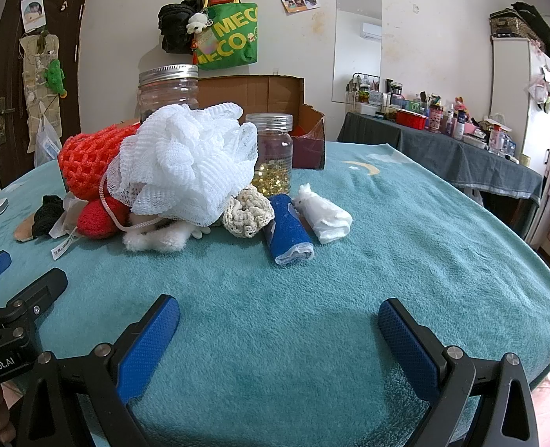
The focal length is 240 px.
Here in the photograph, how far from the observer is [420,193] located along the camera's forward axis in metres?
0.26

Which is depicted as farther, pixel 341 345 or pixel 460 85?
pixel 460 85

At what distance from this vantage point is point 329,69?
3.837ft

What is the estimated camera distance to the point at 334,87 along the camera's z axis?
1.22 m

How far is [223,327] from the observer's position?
3.98 inches

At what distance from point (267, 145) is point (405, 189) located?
0.19m

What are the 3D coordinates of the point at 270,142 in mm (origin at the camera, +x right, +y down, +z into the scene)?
(-3, -66, 190)

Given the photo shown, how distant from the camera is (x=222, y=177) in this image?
13.3 centimetres

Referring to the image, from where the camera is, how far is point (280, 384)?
0.08 metres

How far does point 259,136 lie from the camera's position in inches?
7.39

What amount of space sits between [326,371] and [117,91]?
5.840ft

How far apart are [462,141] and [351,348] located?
50.20 inches

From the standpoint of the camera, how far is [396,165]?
37.4cm

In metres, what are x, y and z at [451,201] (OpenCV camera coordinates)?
(0.220, -0.029, 0.243)

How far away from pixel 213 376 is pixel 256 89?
534 mm

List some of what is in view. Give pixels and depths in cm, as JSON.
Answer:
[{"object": "teal blanket", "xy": [397, 231], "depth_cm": 17.8}]

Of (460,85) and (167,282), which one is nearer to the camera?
(167,282)

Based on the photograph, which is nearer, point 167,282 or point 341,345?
point 341,345
